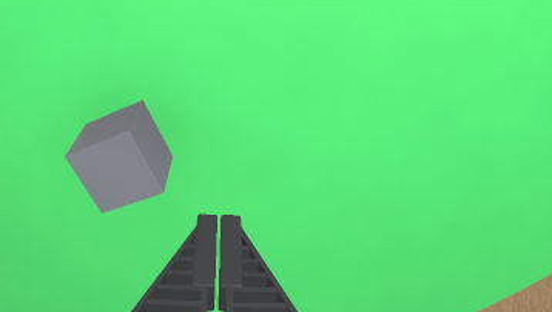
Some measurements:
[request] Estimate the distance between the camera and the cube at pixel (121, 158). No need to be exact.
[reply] approx. 7 inches
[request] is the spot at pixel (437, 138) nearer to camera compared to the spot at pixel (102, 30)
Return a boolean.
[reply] false
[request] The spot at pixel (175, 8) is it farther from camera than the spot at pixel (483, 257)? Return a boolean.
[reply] false
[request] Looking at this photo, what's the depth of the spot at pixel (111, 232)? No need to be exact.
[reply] approx. 9 inches
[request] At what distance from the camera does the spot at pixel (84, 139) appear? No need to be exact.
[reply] approx. 7 inches
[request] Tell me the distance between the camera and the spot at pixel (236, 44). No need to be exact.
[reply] approx. 8 inches
